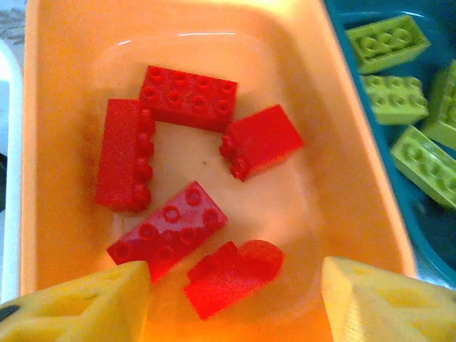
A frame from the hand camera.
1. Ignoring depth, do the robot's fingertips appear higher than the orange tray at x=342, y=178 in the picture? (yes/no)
No
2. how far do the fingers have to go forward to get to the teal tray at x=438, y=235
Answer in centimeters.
8.7
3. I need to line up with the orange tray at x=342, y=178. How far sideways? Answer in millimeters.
right: 63
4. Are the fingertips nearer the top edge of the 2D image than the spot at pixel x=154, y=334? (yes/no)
Yes
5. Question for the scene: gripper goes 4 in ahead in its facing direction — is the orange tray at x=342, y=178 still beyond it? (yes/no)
No
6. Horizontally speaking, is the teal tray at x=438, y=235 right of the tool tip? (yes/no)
Yes
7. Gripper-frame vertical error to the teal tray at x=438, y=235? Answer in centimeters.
down: 5.4
